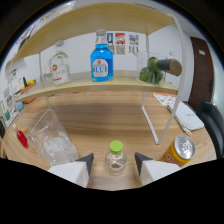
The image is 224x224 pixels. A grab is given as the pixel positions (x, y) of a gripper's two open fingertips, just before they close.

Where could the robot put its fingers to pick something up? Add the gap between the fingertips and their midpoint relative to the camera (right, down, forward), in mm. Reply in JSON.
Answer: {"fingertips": [[97, 156], [132, 161]], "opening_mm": 54, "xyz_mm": [4, 71, 118]}

